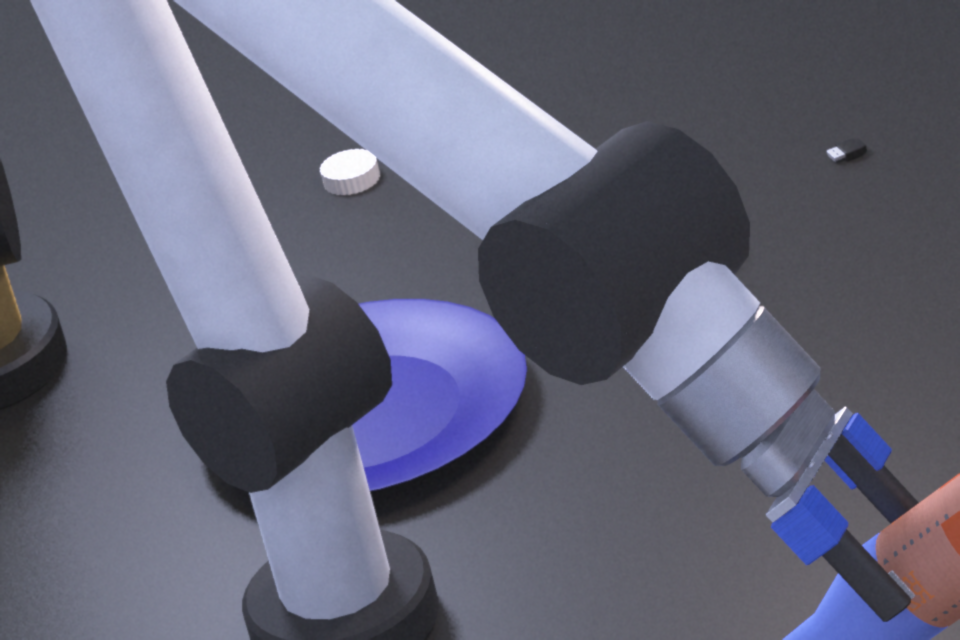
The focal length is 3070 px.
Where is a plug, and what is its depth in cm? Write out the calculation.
Position in the image: (848, 150)
Opposite edges: (830, 156), (864, 144)
Span in pixels = sqrt((864 - 830)**2 + (156 - 144)**2) = 36 px
Real span ~ 2.8 cm
Distance from the camera = focal length * real span / span in pixels = 3070 * 2.8 / 36 = 238.8 cm
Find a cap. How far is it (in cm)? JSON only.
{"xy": [350, 172], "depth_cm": 251.1}
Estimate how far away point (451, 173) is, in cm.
159.1
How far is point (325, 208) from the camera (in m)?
2.500
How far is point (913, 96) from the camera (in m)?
2.470
